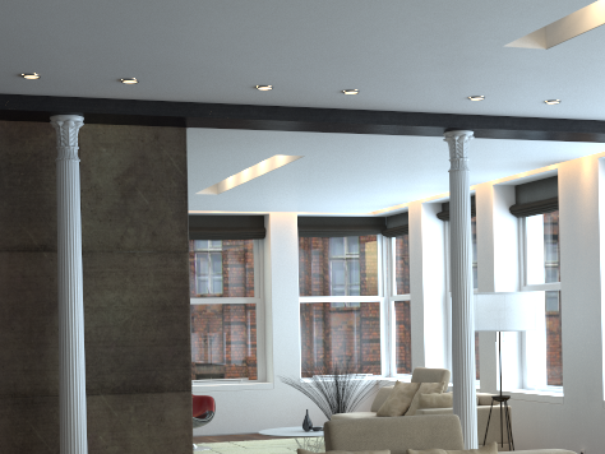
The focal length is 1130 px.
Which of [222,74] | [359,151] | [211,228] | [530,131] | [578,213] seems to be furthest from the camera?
[211,228]

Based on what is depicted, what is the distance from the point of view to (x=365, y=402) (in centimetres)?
1578

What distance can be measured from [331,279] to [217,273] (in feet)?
5.50

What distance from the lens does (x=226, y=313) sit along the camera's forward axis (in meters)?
15.6

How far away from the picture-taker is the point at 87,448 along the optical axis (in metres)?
7.78

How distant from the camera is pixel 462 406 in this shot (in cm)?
845

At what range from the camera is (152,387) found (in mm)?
7974

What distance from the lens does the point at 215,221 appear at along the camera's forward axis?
51.0 ft

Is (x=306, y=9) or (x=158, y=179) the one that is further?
(x=158, y=179)

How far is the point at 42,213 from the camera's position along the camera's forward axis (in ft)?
25.7

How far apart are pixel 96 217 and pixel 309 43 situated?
7.87 feet

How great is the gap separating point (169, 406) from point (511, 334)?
5.86m

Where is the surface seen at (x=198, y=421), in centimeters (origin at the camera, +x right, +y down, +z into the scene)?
(-121, 226, 1303)

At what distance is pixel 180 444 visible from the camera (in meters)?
8.00

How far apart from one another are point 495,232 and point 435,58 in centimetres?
641

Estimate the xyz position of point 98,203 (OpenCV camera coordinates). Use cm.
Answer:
(-143, -16, 796)

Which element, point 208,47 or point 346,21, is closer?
point 346,21

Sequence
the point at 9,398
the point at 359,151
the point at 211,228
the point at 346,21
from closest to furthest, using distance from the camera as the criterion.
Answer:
the point at 346,21, the point at 9,398, the point at 359,151, the point at 211,228

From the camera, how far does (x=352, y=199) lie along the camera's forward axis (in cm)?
1404

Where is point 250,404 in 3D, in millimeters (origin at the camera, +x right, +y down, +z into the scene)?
(-702, 2415, 15216)

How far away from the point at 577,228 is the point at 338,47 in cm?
558

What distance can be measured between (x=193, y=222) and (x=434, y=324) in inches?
140

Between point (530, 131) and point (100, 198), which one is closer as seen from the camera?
point (100, 198)
